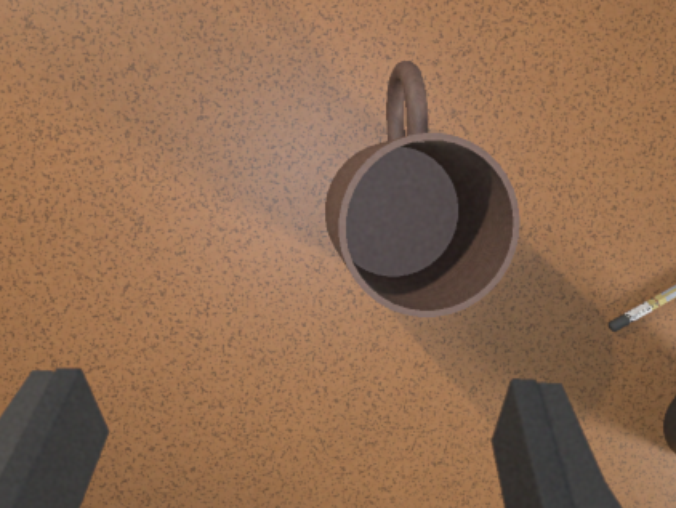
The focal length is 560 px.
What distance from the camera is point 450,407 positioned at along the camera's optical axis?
355 millimetres

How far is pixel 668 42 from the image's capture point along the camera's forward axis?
33.3 centimetres

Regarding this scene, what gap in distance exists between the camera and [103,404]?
33.4 cm

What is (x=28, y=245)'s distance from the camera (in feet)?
1.037

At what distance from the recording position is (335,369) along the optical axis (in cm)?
34.4

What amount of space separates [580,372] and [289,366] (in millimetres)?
186

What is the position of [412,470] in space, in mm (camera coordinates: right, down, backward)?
(47, 137, -359)

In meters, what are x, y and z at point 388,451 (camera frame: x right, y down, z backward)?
(0.032, 0.124, -0.355)

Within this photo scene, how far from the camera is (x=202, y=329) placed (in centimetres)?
33.2

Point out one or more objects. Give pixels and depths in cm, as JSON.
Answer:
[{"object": "mug", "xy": [422, 212], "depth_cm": 33.0}]

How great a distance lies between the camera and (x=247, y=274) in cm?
33.0

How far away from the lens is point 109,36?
303 millimetres
